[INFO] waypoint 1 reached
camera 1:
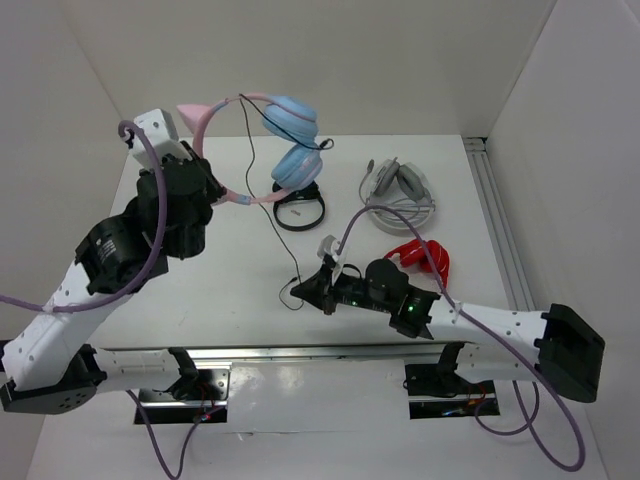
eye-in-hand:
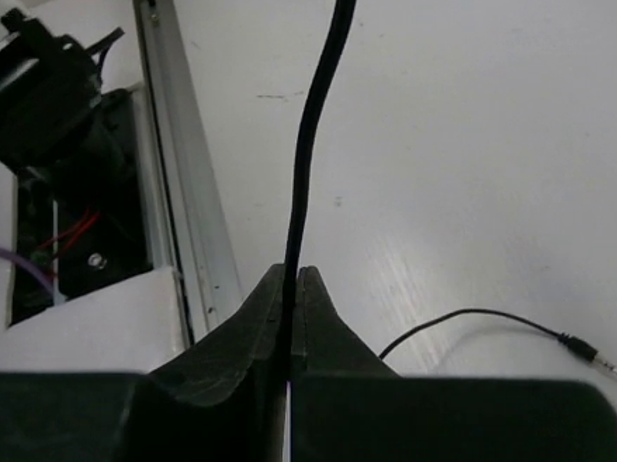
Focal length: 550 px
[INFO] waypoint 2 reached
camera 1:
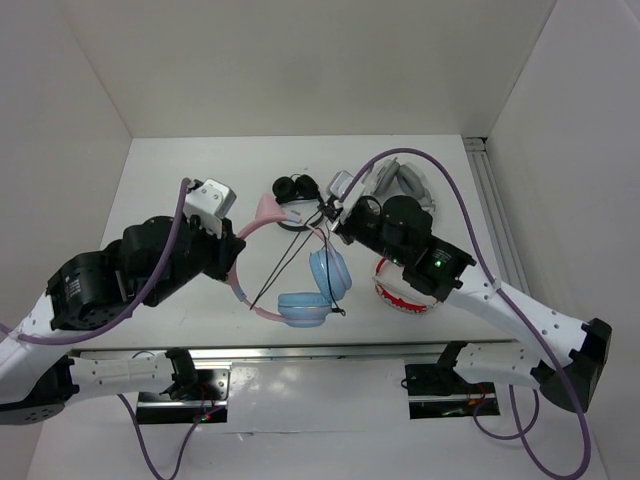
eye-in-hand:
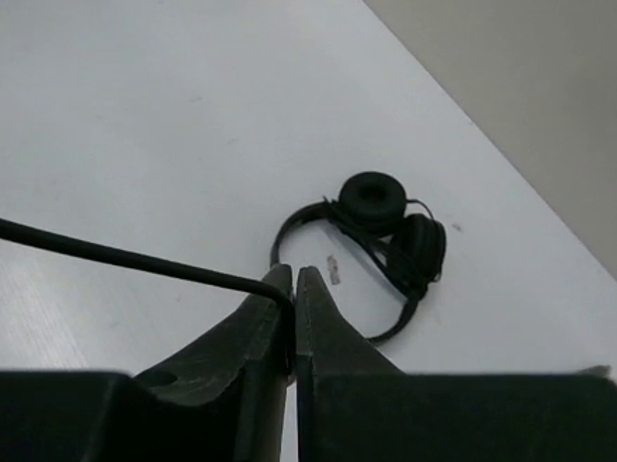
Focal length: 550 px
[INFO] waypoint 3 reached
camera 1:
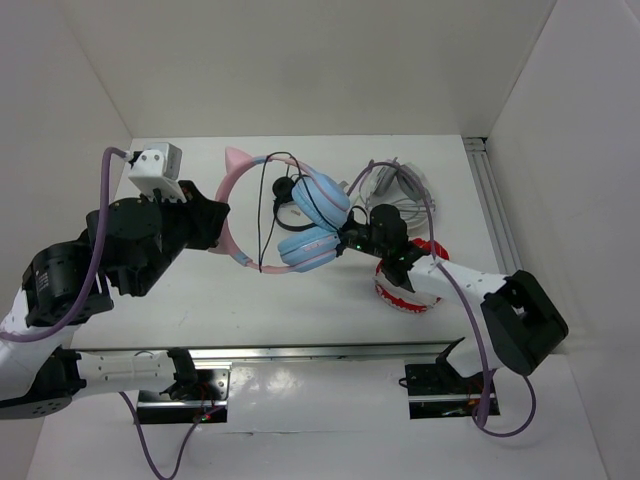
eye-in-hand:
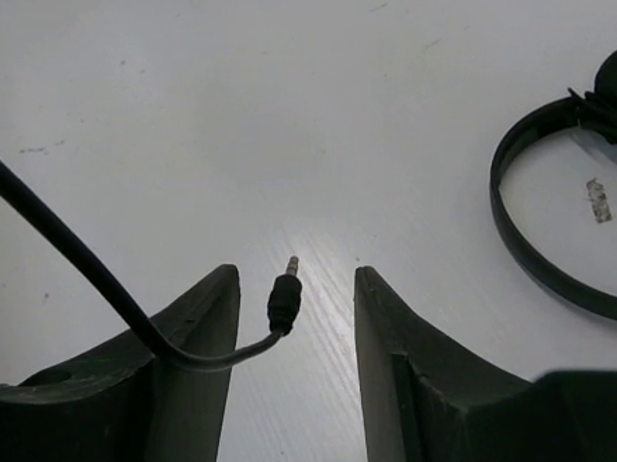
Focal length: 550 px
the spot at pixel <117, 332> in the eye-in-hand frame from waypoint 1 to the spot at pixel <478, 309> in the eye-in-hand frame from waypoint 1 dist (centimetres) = 23
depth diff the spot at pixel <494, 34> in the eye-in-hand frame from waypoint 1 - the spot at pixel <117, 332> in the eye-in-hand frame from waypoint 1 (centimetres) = 7
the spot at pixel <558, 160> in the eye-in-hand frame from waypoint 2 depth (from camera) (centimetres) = 64
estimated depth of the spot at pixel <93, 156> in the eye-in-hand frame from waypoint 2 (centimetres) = 52
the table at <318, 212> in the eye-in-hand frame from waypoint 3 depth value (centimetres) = 37
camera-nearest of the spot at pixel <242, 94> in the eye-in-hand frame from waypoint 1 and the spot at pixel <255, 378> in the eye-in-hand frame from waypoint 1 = spot at pixel <255, 378> in the eye-in-hand frame from waypoint 1
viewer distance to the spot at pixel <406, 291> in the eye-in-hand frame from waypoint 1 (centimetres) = 35
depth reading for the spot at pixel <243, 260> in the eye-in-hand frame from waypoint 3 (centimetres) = 36
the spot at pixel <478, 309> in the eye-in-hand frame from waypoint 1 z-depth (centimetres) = 33
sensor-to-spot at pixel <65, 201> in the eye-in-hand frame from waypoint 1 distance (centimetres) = 43
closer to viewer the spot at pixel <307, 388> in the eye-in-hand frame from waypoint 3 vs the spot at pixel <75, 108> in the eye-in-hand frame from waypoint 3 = spot at pixel <307, 388> in the eye-in-hand frame from waypoint 3
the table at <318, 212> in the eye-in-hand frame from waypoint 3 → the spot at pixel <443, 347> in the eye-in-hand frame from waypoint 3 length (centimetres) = 28
